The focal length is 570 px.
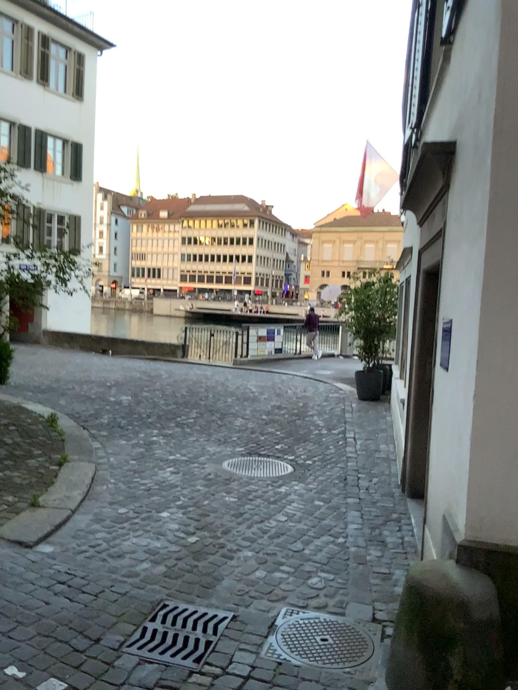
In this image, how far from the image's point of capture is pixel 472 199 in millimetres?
2506

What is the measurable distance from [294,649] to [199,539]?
129cm

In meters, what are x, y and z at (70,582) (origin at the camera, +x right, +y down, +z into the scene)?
(-0.99, 1.30, 3.04)

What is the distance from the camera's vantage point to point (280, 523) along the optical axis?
4.19 m

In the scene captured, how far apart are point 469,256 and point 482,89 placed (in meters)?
0.70

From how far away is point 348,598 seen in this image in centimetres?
316

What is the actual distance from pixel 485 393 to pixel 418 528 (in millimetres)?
2201

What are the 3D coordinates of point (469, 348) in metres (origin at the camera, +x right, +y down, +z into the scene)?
(0.91, 0.04, 2.46)

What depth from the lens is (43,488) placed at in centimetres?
434

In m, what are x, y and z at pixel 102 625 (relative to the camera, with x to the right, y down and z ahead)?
(-0.73, 1.35, 2.69)

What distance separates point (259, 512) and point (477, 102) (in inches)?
124

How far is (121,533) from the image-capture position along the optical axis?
3.74 metres

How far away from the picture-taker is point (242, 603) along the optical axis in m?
3.04

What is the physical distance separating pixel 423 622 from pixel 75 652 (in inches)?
57.5

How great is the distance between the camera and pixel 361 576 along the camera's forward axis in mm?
3434

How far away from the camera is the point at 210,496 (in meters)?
4.62

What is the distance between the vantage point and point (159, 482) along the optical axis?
4.81 metres
